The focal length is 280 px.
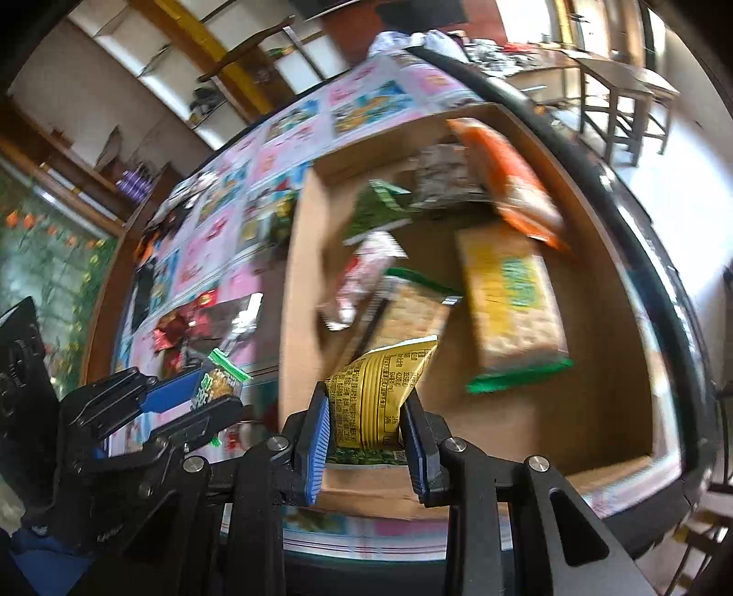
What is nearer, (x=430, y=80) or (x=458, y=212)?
(x=458, y=212)

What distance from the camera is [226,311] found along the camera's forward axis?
255mm

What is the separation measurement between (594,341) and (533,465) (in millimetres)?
112

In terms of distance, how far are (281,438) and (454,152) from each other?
0.741 feet

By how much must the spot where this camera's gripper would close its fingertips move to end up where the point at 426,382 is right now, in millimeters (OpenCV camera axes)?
(38, 3, 34)

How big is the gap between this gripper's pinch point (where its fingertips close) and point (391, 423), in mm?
32

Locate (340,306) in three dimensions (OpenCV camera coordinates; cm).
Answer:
(-1.5, -0.7, 19.4)

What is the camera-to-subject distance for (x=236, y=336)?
0.789ft

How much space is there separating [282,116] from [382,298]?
56.4cm

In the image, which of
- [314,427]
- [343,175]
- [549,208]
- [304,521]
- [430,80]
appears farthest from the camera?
[430,80]

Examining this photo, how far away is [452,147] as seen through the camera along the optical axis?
0.630 ft

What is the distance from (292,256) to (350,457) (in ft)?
0.510

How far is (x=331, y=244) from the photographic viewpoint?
248 millimetres

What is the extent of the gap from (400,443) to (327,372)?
4.26 inches

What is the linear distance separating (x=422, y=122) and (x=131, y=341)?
58.7 centimetres

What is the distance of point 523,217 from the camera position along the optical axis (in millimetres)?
130

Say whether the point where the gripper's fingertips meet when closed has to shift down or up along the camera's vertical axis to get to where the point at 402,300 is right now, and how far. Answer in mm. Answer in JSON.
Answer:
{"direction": "up", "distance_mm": 46}

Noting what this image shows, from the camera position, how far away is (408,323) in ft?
0.533

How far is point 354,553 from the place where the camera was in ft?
0.459

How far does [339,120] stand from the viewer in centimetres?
35.8

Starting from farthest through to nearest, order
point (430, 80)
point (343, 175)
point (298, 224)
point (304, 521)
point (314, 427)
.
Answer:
point (430, 80)
point (343, 175)
point (298, 224)
point (304, 521)
point (314, 427)

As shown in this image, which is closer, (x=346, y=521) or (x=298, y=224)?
(x=346, y=521)

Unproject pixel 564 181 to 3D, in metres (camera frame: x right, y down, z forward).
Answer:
(0.135, -0.090, 0.136)

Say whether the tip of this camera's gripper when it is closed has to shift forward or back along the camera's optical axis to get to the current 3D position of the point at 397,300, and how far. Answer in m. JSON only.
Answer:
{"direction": "forward", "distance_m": 0.041}

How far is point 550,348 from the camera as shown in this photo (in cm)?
12.0

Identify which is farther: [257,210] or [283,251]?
[257,210]

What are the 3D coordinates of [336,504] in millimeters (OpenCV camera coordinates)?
(-14, 101, 127)
